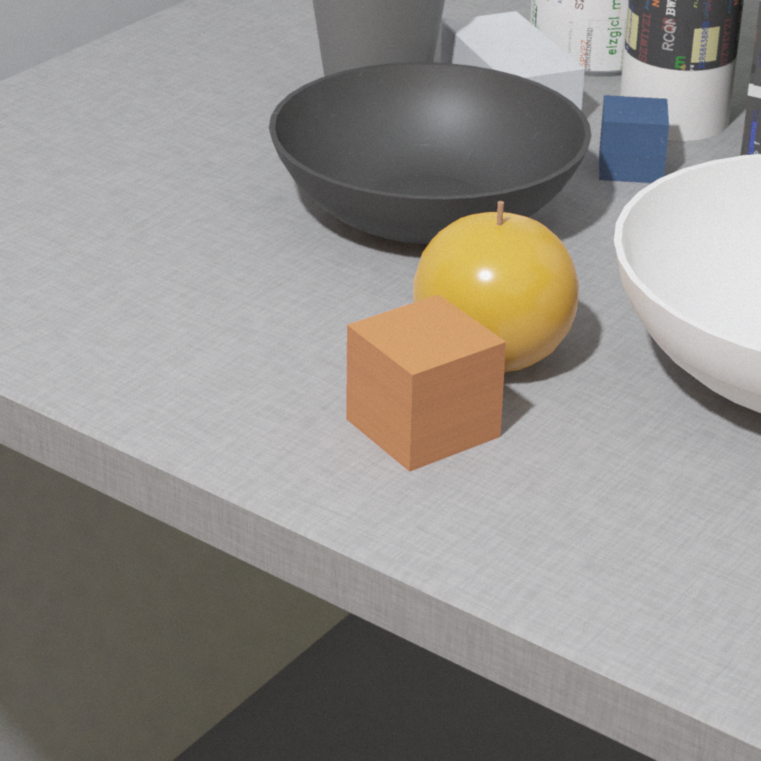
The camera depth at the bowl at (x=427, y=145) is 102 centimetres.
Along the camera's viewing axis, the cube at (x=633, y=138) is 100 centimetres out.
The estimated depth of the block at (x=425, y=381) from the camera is 77 centimetres.
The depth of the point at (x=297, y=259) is 93 centimetres.
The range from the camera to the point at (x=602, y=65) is 112 centimetres.
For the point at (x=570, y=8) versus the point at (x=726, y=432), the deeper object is the point at (x=570, y=8).
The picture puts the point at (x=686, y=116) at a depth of 105 centimetres.
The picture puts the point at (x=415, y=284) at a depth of 84 centimetres.
